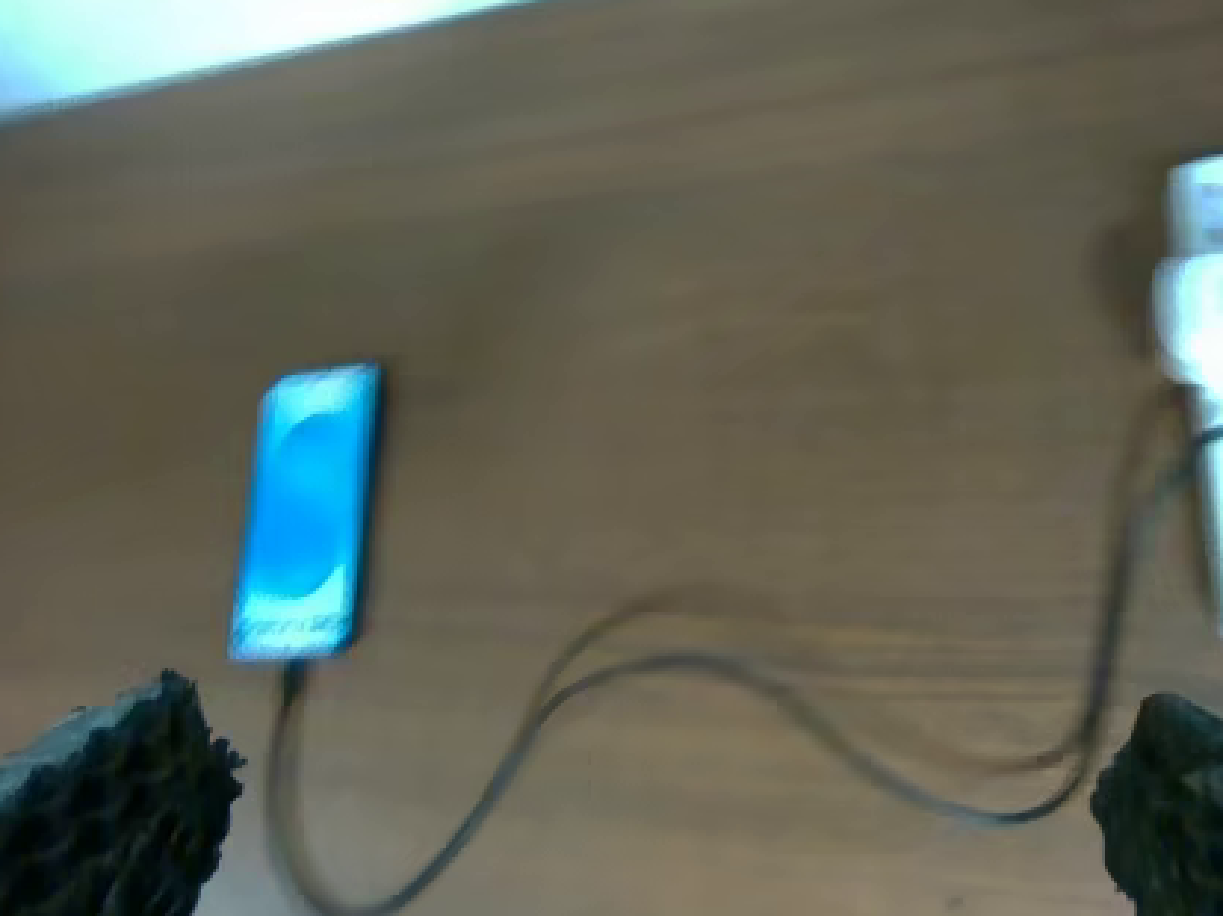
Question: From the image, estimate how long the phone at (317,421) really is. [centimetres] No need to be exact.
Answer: 16

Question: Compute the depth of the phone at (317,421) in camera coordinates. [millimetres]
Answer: 548

